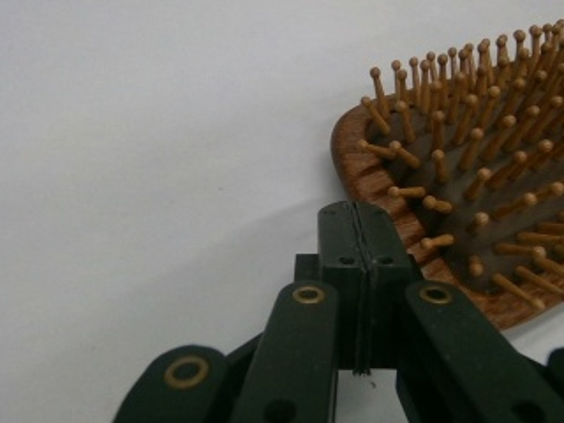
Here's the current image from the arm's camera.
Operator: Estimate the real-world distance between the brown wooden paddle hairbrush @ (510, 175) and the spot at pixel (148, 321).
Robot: ~10.4 centimetres
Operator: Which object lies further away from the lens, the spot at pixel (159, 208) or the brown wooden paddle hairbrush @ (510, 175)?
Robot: The spot at pixel (159, 208)
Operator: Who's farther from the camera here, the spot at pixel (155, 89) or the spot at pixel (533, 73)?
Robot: The spot at pixel (155, 89)
